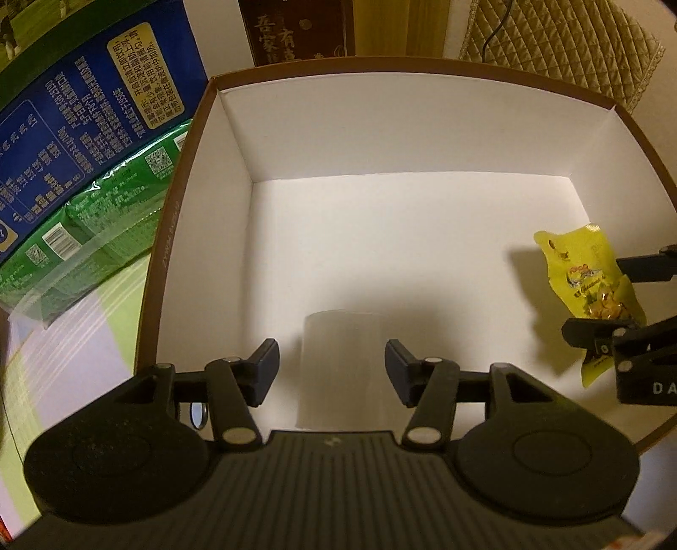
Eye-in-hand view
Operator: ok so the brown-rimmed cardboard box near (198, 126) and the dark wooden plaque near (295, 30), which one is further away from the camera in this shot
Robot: the dark wooden plaque
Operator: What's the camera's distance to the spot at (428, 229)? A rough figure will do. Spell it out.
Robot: two hundred forty-six millimetres
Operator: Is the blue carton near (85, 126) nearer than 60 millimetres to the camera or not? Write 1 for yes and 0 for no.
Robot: 0
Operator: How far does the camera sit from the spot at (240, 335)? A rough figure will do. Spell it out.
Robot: two hundred twelve millimetres
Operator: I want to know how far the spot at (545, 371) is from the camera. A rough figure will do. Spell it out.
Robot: one hundred ninety-seven millimetres
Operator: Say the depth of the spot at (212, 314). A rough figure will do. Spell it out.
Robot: one hundred sixty-five millimetres
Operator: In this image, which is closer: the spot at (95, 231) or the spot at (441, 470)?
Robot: the spot at (441, 470)
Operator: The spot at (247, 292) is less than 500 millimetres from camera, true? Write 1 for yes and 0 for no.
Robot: 1
